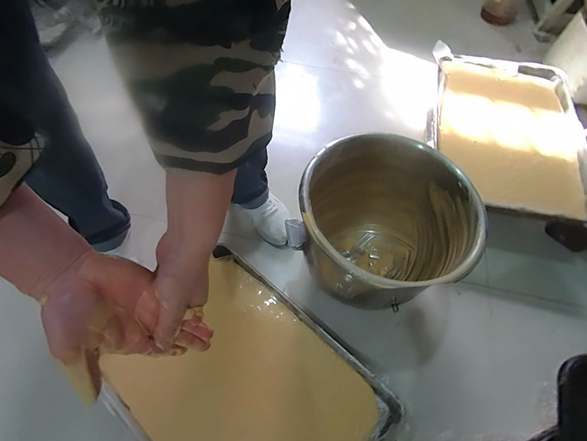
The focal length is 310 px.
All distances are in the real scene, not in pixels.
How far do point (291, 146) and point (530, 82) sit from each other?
2.735 feet

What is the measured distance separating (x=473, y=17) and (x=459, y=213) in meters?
1.516

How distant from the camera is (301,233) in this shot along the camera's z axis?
2.075 feet

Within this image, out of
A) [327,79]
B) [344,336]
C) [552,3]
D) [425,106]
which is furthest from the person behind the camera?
[552,3]

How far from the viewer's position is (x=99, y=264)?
0.316 m

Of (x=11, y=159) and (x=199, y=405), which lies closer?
(x=11, y=159)

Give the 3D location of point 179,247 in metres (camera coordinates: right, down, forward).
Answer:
(-0.124, 0.029, 0.337)

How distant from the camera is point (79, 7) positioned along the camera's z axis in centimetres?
129.3

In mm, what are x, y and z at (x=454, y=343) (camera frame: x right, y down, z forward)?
(394, 301, 743)

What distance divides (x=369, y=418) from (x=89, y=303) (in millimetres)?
611

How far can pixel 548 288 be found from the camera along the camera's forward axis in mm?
818

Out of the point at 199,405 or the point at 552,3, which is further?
the point at 552,3

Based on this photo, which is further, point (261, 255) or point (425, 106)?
point (425, 106)

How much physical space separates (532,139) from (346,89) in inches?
25.73

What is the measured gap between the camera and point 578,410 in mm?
274

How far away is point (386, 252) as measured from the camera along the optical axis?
839 millimetres

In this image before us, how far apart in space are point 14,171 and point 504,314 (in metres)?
0.960

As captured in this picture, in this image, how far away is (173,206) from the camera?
0.332 metres

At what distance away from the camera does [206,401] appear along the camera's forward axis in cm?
65.7

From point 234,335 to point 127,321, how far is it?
434 mm

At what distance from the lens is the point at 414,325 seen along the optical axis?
0.774 m

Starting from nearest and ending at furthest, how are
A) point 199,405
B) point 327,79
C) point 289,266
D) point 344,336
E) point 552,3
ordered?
point 199,405, point 344,336, point 289,266, point 327,79, point 552,3

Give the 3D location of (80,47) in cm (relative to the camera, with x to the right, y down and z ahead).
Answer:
(-87.1, -70.5, 129.9)
